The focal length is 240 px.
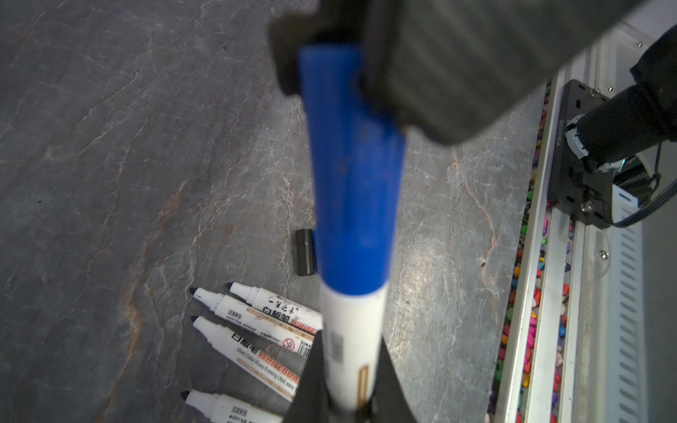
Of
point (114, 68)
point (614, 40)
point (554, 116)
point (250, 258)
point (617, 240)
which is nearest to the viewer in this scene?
point (250, 258)

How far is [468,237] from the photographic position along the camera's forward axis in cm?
23.2

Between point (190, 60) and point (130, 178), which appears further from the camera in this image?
point (190, 60)

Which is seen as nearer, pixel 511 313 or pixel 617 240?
pixel 511 313

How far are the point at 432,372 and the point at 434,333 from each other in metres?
0.027

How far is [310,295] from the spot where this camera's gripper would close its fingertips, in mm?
101

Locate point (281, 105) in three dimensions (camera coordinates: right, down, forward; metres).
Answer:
(-0.061, -0.096, 0.239)

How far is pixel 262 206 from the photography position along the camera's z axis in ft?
0.673

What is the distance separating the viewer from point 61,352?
0.503ft

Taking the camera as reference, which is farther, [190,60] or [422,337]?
[190,60]

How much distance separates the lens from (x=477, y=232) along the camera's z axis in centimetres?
23.6

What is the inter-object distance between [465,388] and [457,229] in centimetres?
12.4

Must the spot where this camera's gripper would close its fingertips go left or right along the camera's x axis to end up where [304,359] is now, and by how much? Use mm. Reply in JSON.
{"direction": "left", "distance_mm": 28}

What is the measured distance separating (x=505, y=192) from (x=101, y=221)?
1.206 feet

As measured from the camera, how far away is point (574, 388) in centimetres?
20.8

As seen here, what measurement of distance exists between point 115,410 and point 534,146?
44.2 cm

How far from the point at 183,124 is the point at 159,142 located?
0.081 ft

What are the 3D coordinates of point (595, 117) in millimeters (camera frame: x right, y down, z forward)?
(284, -95, 267)

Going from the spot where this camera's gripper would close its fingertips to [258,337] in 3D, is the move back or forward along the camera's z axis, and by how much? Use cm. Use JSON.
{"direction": "forward", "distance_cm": 8.3}

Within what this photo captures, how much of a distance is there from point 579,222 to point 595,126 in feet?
0.334

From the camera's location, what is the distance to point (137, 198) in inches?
7.46

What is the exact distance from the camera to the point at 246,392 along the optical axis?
165mm

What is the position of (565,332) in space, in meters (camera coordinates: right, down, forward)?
(0.210, 0.110, 0.225)

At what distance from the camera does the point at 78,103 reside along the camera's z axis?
0.668 ft

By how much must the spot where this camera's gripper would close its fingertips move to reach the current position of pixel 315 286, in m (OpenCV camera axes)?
(-0.021, 0.008, 0.099)

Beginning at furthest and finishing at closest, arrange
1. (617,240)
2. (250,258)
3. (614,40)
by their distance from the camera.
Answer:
(614,40) → (617,240) → (250,258)

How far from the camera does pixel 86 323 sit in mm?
160
